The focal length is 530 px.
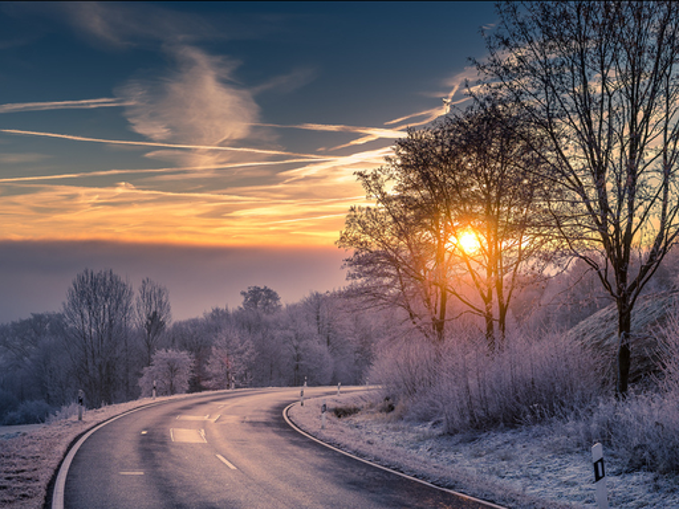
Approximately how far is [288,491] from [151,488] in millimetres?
2586

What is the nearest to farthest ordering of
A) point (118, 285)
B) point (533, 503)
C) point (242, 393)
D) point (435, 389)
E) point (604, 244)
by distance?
1. point (533, 503)
2. point (604, 244)
3. point (435, 389)
4. point (242, 393)
5. point (118, 285)

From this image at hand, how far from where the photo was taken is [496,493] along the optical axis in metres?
9.61

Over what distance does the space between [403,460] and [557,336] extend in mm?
6081

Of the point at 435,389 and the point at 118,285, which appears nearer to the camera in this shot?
the point at 435,389

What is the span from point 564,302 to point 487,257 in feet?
22.9

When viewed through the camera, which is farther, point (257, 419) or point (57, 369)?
point (57, 369)

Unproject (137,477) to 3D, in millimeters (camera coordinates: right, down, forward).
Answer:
(-4162, 4599, 10810)

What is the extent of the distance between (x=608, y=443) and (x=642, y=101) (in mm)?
8333

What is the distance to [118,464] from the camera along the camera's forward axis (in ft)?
39.9

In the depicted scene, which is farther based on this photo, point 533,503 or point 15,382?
point 15,382

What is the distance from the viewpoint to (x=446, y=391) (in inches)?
677

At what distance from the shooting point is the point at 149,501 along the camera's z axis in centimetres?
898

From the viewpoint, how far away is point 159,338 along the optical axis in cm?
7201

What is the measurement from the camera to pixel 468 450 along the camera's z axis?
1458cm

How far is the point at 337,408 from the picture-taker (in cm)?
2781

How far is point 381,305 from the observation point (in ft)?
91.8

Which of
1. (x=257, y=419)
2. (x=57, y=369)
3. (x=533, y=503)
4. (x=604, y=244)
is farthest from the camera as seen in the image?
(x=57, y=369)

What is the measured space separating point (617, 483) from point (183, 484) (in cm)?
821

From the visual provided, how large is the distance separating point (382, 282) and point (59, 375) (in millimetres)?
58758

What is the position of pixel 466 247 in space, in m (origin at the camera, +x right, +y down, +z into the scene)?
(5.51, -0.32, 22.99)

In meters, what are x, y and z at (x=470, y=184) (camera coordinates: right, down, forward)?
(5.53, -2.95, 22.38)

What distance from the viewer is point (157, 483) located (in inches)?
408
